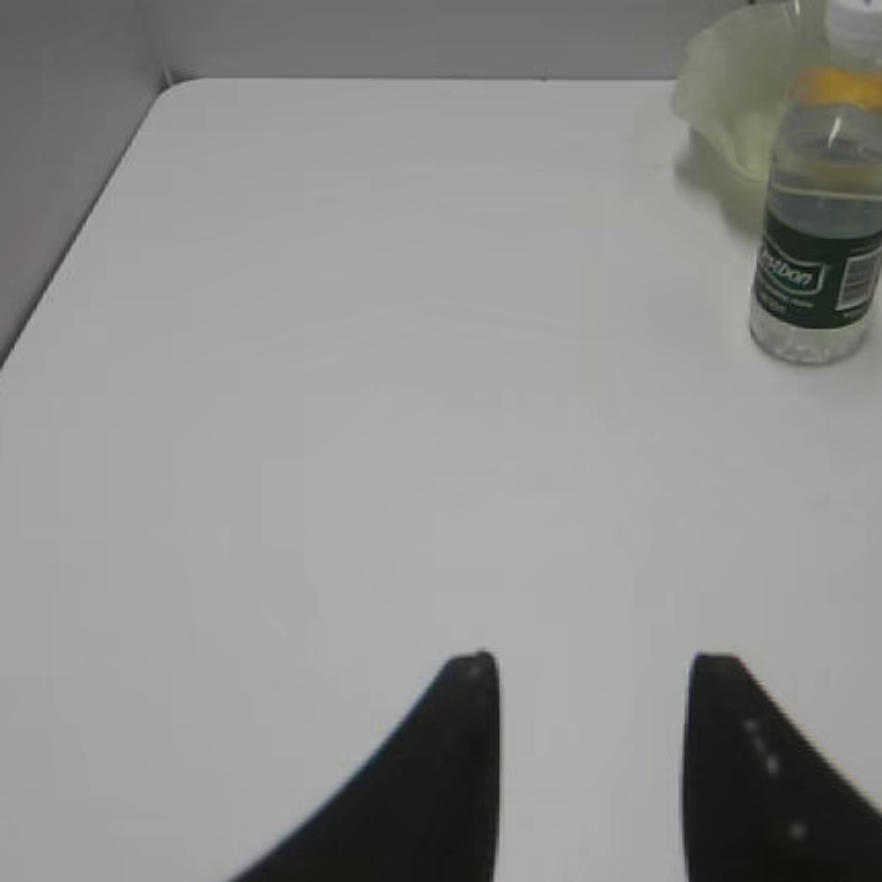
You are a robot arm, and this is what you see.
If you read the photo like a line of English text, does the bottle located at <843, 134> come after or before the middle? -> after
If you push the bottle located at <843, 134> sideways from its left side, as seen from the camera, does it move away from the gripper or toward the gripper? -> away from the gripper
